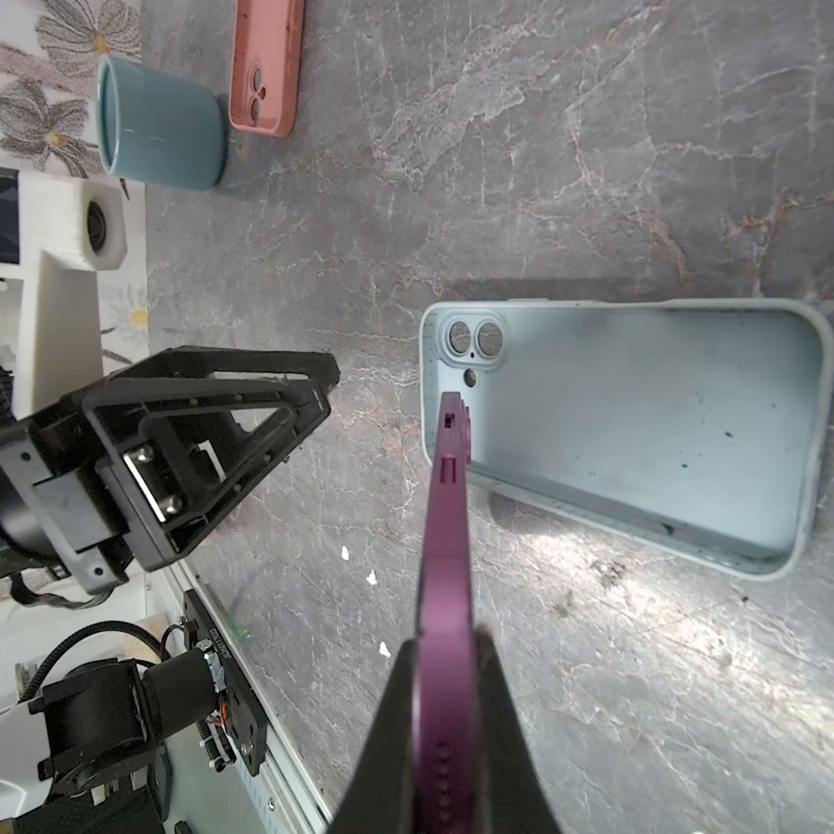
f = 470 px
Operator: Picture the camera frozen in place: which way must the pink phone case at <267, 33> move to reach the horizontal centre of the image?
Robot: Right.
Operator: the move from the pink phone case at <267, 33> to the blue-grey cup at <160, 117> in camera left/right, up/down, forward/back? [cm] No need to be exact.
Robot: 9 centimeters to the left, 3 centimeters down, 3 centimeters forward.
